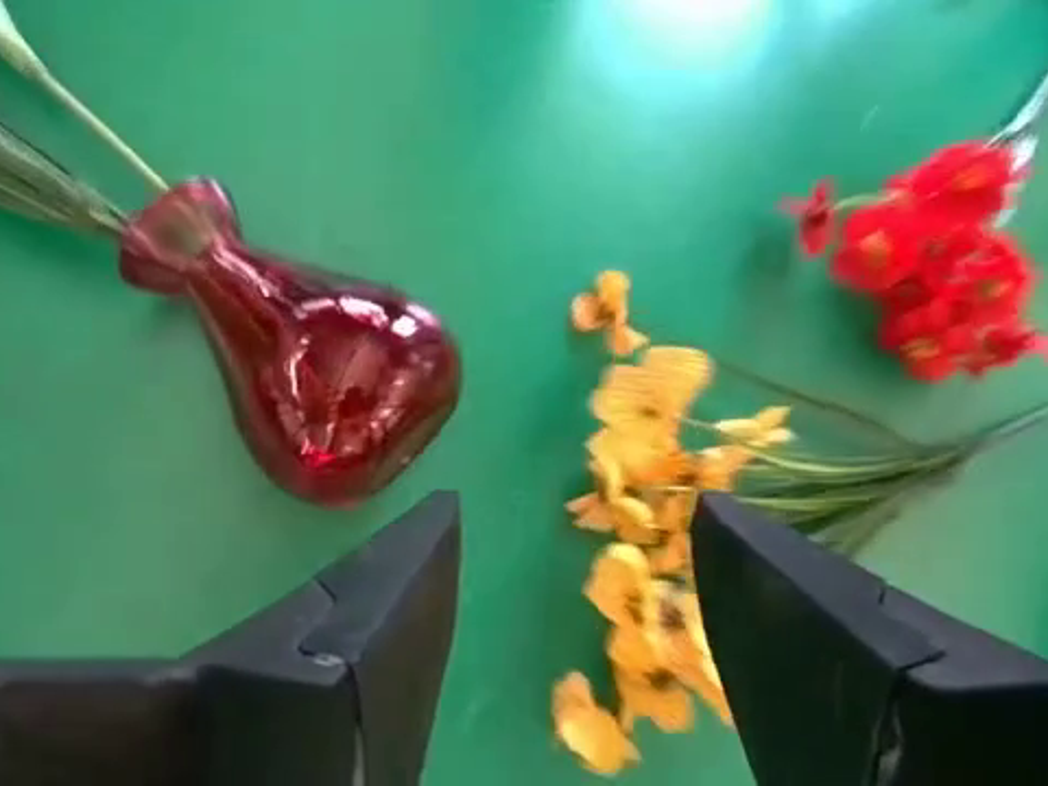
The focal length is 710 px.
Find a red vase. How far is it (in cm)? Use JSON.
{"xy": [332, 352], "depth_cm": 21.1}
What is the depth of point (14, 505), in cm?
21.3
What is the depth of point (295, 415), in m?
0.209
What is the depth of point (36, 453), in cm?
21.8
